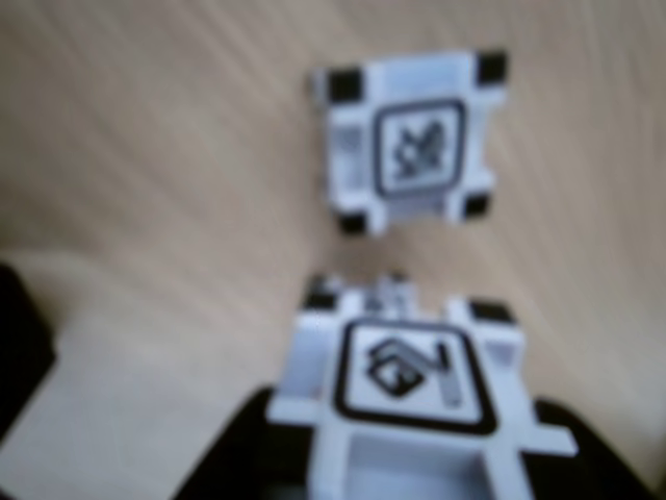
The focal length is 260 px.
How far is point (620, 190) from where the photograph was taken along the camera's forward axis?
125mm

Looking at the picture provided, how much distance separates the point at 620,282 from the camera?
0.466 feet

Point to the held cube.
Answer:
[410, 390]

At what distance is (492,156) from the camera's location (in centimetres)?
12.6

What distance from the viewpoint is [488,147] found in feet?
0.407

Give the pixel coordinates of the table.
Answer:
(410,140)

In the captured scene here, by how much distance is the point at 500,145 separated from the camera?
124 millimetres
